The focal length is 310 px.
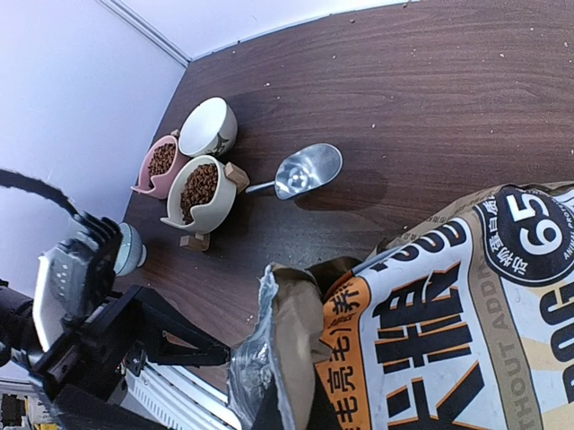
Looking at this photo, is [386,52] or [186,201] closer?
[386,52]

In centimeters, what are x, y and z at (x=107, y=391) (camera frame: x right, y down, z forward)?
(-12.6, 12.2, 15.7)

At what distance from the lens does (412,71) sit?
0.389 m

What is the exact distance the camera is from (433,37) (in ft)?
1.271

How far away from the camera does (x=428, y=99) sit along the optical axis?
361 millimetres

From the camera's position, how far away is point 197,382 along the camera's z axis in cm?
40.5

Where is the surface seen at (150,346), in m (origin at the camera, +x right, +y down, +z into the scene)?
(-0.110, 0.103, 0.204)

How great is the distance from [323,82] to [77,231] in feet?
1.454

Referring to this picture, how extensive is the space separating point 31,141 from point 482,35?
2.958 feet

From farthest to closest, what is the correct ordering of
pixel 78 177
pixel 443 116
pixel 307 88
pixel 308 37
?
pixel 78 177
pixel 308 37
pixel 307 88
pixel 443 116

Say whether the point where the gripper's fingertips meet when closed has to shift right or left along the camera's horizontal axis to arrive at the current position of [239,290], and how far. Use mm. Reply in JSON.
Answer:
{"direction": "left", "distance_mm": 75}

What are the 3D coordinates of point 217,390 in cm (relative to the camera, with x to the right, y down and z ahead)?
(-10.8, 25.8, 38.3)

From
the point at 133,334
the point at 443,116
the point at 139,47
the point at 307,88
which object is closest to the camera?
the point at 133,334

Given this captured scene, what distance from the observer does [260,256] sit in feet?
1.384

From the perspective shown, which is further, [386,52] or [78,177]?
[78,177]

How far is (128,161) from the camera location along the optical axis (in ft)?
2.397

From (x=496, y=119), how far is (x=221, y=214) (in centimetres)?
40.3

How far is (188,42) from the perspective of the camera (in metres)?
0.742

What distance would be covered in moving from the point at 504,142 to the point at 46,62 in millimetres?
900

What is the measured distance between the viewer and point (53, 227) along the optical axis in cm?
57.3

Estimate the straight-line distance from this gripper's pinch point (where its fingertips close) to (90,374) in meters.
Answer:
0.150

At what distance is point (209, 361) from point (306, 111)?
1.282 ft

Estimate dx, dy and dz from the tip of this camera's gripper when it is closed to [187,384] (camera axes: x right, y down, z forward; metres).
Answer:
(-0.167, 0.219, 0.320)

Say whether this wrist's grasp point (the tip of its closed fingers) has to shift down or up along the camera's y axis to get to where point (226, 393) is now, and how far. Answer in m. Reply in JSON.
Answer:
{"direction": "down", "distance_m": 0.199}

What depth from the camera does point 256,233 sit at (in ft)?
1.437

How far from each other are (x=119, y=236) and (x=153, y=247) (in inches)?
18.23

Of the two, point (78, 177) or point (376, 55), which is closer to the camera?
point (376, 55)
